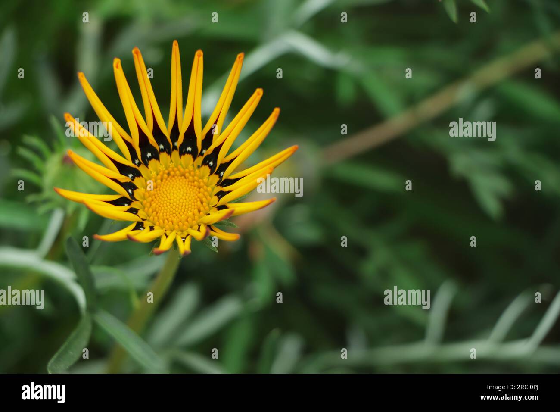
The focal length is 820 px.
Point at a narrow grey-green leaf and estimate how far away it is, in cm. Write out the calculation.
Location: (82, 272)
Edges: (70, 237), (94, 309)
Apparent size = √((94 - 70)² + (309 - 237)²) = 76 px
Actual size ≈ 2.5 cm
Depth = focal length · actual size / apparent size = 820 · 2.5 / 76 = 27.0 cm
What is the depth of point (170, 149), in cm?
25.8
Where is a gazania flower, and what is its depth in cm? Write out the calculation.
Location: (172, 160)
Edges: (55, 188), (297, 147)
Apparent size = √((297 - 55)² + (188 - 147)²) = 245 px
Actual size ≈ 7.4 cm
Depth = focal length · actual size / apparent size = 820 · 7.4 / 245 = 24.8 cm
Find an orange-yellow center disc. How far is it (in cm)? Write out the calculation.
Location: (177, 198)
Edges: (147, 214), (207, 181)
Apparent size = √((207 - 147)² + (214 - 181)²) = 68 px
Actual size ≈ 2.1 cm
Depth = focal length · actual size / apparent size = 820 · 2.1 / 68 = 25.3 cm
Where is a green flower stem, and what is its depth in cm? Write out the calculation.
Location: (147, 307)
Edges: (109, 372), (177, 251)
Apparent size = √((177 - 109)² + (372 - 251)²) = 139 px
Actual size ≈ 5.0 cm
Depth = focal length · actual size / apparent size = 820 · 5.0 / 139 = 29.5 cm
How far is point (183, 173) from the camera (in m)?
0.263
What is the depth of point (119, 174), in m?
0.247
